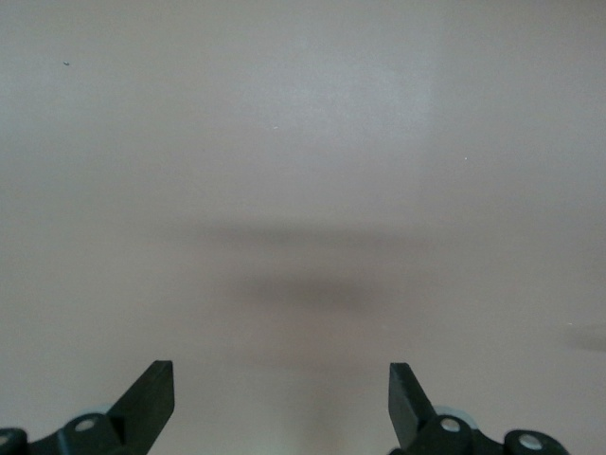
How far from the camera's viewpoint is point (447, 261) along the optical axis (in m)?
0.559

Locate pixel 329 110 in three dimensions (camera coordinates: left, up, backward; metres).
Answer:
(-0.033, 0.172, -0.521)

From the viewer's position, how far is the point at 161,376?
139 mm

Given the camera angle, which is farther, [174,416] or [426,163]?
[174,416]

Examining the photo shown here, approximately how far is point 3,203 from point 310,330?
1.739 feet

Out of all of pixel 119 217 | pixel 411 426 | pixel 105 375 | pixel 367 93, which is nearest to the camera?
pixel 411 426

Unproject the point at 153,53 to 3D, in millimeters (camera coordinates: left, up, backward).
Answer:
(217, 253, -518)

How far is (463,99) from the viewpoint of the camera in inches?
20.00

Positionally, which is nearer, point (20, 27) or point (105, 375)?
point (20, 27)

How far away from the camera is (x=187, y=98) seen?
52.9 cm

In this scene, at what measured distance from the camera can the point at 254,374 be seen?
2.031ft

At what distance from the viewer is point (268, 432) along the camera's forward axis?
25.24 inches

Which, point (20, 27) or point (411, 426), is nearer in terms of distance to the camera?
point (411, 426)

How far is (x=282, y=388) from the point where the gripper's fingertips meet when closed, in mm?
501

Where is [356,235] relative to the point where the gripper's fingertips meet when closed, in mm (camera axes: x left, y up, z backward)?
(-87, 56, -394)

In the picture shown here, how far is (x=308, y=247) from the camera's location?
56.6 centimetres

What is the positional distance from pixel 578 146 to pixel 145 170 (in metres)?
0.629

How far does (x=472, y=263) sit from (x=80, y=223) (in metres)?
0.618

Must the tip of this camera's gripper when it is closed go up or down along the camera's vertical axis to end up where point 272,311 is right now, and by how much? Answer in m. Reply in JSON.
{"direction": "down", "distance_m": 0.066}

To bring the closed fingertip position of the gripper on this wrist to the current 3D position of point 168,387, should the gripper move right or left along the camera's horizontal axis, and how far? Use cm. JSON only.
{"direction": "left", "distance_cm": 4.5}

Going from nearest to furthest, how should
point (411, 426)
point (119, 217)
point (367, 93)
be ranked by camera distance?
point (411, 426) → point (367, 93) → point (119, 217)

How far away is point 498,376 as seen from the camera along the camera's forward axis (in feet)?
1.950

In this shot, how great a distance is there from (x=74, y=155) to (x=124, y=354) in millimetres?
335

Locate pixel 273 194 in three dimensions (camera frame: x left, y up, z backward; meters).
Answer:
(0.049, 0.055, -0.552)

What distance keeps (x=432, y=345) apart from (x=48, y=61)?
0.722m

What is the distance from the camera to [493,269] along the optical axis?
1.829 ft

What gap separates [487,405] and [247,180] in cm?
53.7
